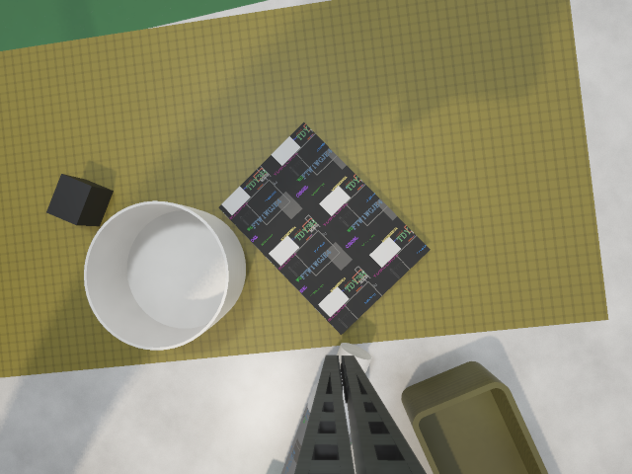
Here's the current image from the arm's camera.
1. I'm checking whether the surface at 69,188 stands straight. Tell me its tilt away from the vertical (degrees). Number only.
90
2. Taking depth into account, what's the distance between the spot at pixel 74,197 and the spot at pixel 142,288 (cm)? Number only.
10.6
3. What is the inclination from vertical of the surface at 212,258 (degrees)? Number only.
90
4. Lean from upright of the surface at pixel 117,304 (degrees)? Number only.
1
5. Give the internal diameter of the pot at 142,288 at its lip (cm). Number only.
12.1
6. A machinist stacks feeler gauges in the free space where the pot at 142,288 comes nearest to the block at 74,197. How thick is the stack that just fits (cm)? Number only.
4.1
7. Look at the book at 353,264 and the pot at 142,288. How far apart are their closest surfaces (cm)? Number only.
0.7
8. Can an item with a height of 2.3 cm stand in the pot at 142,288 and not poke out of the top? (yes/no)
yes
